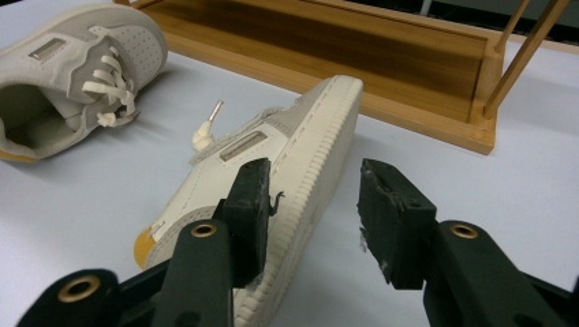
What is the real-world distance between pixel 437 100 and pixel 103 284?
285mm

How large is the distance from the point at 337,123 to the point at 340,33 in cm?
26.3

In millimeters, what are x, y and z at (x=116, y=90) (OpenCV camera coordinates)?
(-127, -54, 217)

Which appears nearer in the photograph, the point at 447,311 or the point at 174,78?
the point at 447,311

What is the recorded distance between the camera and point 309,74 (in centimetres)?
29.5

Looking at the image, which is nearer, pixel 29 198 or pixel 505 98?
pixel 29 198

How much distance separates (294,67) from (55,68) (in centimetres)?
19.7

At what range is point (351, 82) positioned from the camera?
6.33 inches

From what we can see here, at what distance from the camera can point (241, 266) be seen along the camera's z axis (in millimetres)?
75

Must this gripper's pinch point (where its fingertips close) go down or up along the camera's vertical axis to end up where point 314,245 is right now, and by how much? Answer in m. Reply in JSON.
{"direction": "down", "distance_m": 0.042}

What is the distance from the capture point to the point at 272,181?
12.5cm

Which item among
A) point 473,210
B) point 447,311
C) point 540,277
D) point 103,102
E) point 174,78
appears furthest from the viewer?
point 174,78

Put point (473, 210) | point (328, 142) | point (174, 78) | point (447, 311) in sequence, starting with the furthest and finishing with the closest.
point (174, 78) → point (473, 210) → point (328, 142) → point (447, 311)

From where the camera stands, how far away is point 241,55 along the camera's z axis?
0.313 m

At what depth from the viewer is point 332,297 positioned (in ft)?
0.508

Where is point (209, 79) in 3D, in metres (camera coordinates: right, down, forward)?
(-0.079, -0.083, 0.294)

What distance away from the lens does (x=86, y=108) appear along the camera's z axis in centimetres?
21.2

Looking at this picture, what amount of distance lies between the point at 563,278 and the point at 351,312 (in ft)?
0.398

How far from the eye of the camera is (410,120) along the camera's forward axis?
243 mm

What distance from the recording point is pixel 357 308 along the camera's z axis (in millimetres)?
151

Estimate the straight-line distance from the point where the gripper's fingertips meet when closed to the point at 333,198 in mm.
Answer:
91

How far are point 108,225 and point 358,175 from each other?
16.6 centimetres

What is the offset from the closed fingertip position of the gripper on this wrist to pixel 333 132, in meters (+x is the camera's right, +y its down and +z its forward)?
(0.012, -0.021, 0.026)

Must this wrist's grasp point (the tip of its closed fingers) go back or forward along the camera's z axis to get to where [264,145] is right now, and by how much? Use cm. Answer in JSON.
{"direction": "forward", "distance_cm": 2.6}

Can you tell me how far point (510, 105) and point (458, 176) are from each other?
0.119 m

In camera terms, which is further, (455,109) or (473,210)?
(455,109)

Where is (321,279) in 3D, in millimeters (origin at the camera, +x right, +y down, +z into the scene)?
(18, 64, 161)
